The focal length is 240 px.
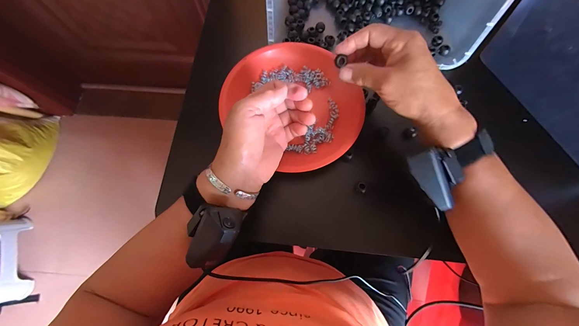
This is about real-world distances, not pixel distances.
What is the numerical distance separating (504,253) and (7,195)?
162.4 centimetres

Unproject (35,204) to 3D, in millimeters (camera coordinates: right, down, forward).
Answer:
(-1126, 185, 1081)

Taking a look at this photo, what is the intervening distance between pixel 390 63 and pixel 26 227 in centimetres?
148.8

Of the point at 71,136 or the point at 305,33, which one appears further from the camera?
the point at 71,136

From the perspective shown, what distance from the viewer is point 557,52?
0.966 ft

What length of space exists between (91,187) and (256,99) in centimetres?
131.1

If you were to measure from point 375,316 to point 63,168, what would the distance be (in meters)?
1.426

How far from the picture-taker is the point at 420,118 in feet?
0.821

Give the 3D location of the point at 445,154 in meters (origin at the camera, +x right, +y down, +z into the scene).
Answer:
(0.151, -0.008, 0.235)

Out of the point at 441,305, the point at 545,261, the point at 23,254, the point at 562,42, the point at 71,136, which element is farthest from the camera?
the point at 71,136

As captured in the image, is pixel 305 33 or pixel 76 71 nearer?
pixel 305 33

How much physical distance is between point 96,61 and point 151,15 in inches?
21.37

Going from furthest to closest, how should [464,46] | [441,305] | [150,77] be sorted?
[150,77] > [441,305] > [464,46]

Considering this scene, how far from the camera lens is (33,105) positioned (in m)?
1.052

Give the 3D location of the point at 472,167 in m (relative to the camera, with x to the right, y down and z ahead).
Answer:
(0.180, 0.004, 0.239)

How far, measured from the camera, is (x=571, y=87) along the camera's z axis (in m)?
0.301

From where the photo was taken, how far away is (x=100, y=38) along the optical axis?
3.284ft

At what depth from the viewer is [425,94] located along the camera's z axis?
9.37 inches

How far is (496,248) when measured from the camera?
0.794 feet

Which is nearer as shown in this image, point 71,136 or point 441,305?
point 441,305

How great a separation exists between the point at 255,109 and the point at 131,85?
142.8cm

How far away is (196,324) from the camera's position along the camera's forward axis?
0.714 ft

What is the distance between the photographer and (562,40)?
0.290m
